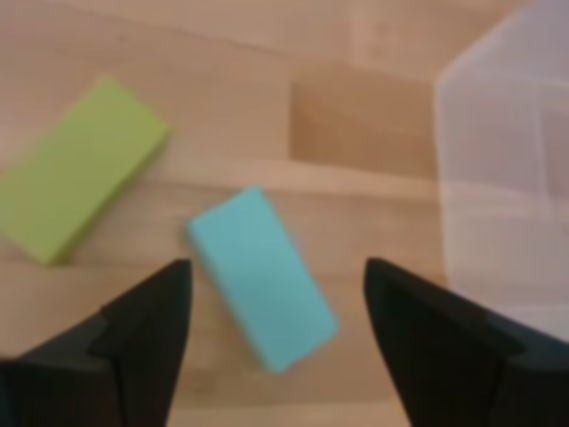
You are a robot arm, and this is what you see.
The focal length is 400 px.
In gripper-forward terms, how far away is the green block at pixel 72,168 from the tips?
~26 mm
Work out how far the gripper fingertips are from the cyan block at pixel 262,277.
~31 mm
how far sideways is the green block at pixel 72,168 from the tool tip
62 mm left
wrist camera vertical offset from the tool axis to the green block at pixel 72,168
24 mm up
